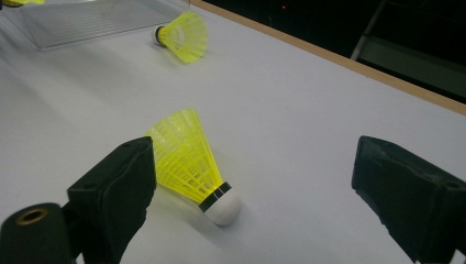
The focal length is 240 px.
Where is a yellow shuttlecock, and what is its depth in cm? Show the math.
Pixel: (181, 35)
Edge pixels: (168, 48), (205, 27)
Span in the image = sqrt((205 - 168)^2 + (48 - 27)^2) = 43 px
Actual span ≈ 6.1 cm
Depth = focal length * actual span / span in the image = 240 * 6.1 / 43 = 34.0 cm
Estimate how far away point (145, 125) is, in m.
0.234
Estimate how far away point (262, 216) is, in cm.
18.1
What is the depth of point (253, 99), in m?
0.293
